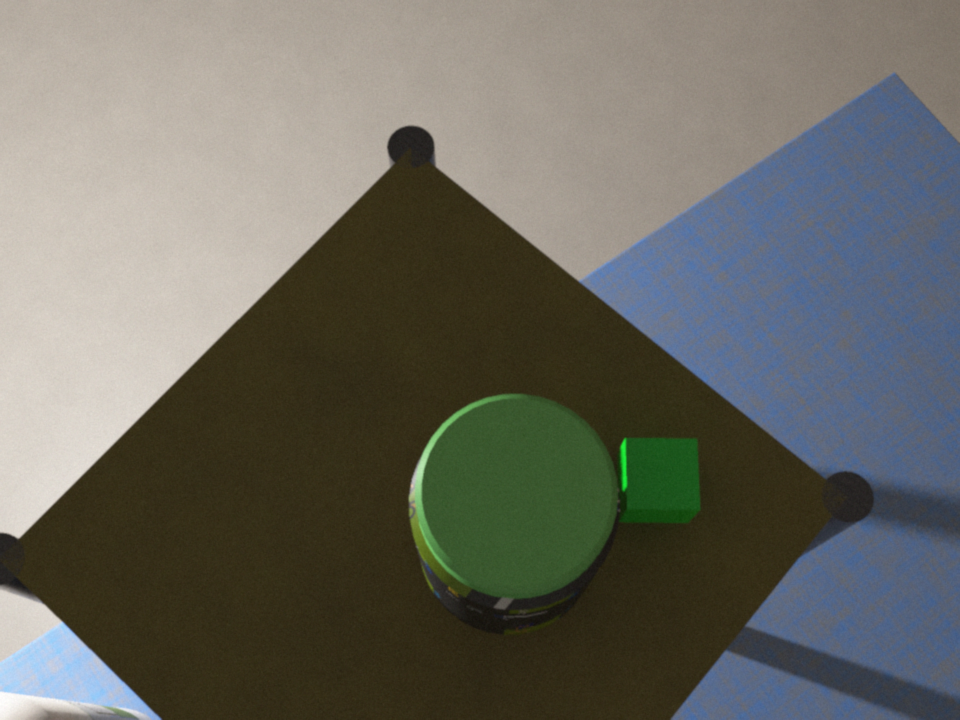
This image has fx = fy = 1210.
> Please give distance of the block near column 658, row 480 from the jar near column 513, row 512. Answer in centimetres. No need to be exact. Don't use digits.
ten centimetres
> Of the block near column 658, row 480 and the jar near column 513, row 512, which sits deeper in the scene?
the block
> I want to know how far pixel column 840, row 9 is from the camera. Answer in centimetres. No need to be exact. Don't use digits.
one hundred seventy-seven centimetres
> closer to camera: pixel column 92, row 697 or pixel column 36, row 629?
pixel column 92, row 697
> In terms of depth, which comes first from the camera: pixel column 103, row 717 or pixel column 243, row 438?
pixel column 243, row 438
